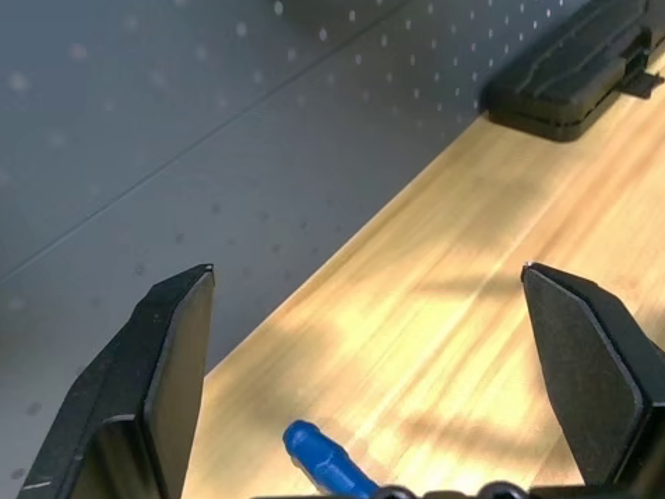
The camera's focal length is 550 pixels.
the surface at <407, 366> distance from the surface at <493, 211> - 0.149m
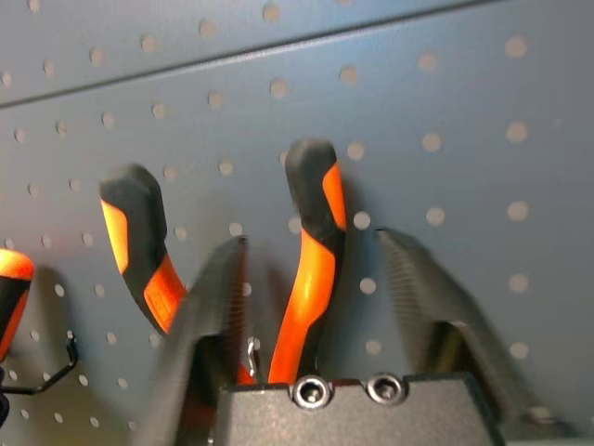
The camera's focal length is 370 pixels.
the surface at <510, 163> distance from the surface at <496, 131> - 0.012m
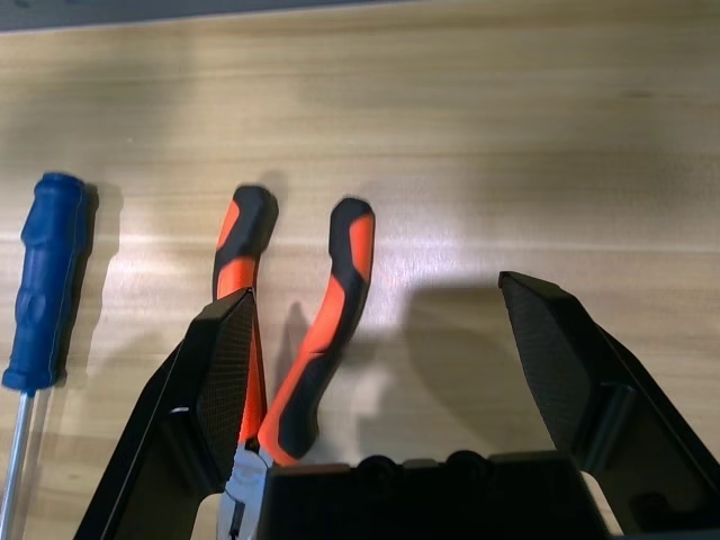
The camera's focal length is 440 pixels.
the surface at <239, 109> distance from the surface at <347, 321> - 0.106m
